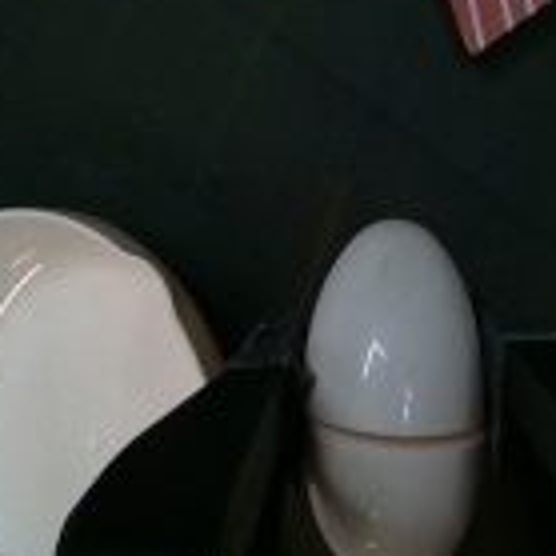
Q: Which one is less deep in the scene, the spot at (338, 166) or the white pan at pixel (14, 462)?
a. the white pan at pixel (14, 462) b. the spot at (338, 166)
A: b
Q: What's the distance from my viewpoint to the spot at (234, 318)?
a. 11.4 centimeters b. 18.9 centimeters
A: b
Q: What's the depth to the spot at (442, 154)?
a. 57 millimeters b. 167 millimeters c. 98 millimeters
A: b
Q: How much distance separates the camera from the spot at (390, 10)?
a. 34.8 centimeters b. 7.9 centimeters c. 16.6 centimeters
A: c
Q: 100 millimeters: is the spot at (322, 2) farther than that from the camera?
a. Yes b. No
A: a
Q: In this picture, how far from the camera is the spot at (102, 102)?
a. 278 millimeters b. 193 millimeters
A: b
